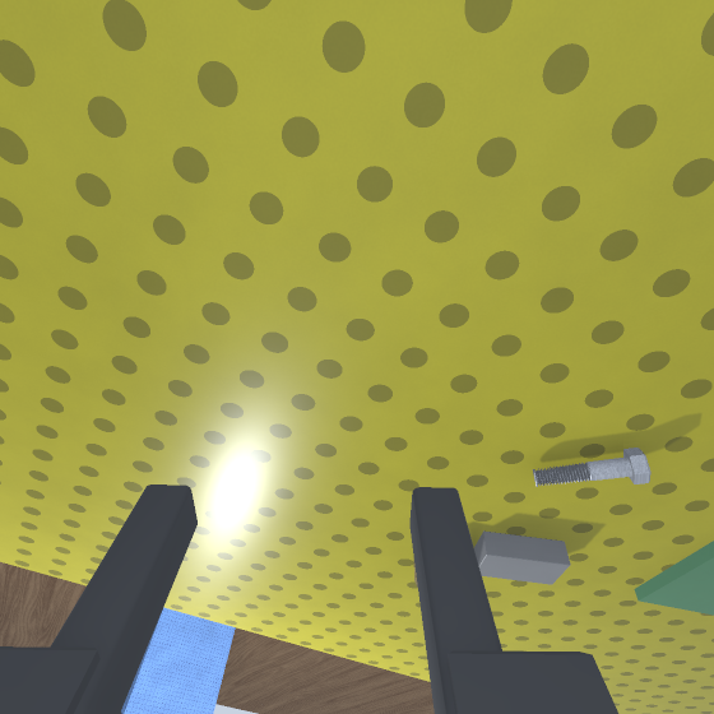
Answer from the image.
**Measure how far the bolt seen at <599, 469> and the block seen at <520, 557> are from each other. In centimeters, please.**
roughly 9.4cm

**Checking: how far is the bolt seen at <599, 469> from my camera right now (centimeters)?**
Somewhere near 23.4cm.

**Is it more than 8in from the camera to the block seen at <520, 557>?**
Yes.

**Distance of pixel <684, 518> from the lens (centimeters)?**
Maybe 27.4cm.

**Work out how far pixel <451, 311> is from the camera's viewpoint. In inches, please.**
Approximately 7.4in.

